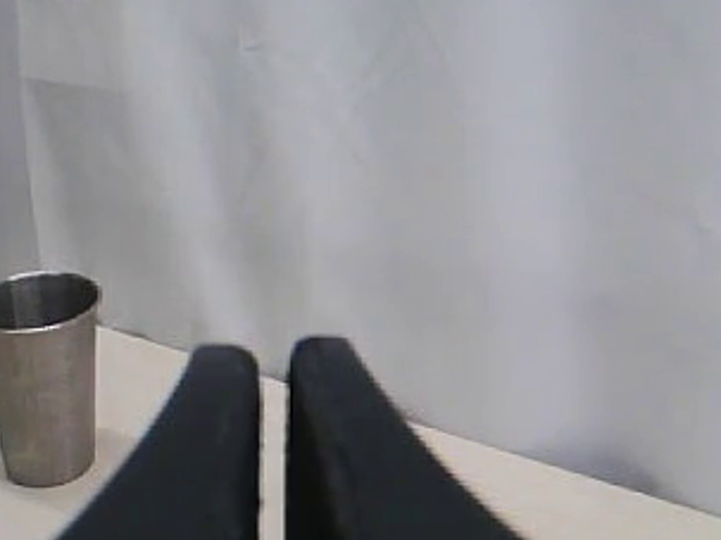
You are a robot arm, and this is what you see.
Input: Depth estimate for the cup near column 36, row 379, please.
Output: 76.9 centimetres
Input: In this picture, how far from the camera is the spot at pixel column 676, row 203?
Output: 72.0 centimetres
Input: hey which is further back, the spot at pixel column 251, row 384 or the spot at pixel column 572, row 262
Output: the spot at pixel column 572, row 262
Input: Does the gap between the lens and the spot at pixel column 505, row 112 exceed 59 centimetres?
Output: yes
